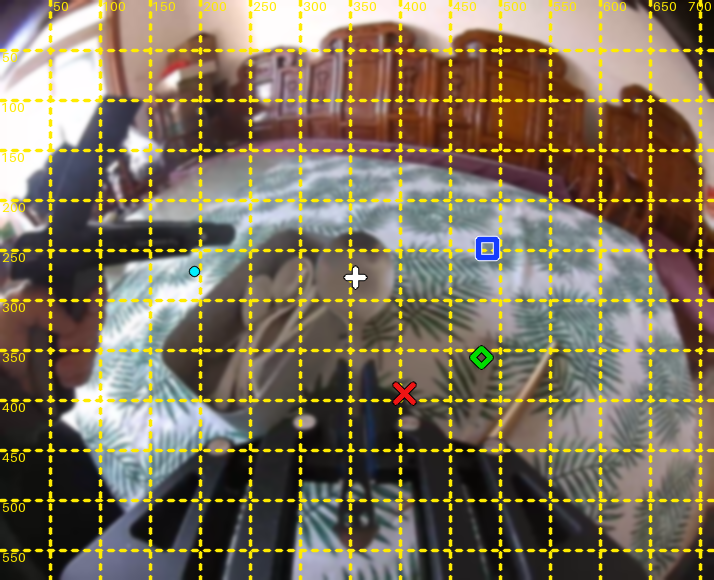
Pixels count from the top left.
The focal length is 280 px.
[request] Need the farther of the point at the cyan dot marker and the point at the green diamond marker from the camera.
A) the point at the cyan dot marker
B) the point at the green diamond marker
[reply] A) the point at the cyan dot marker
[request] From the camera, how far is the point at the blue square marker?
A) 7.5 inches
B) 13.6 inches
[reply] B) 13.6 inches
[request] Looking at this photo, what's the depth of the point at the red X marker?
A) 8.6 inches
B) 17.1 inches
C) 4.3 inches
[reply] A) 8.6 inches
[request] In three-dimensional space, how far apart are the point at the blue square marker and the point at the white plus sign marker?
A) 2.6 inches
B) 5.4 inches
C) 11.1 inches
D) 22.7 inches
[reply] C) 11.1 inches
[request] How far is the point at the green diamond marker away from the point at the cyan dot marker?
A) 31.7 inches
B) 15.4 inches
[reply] B) 15.4 inches
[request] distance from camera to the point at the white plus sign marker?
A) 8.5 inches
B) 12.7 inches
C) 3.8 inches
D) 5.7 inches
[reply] D) 5.7 inches
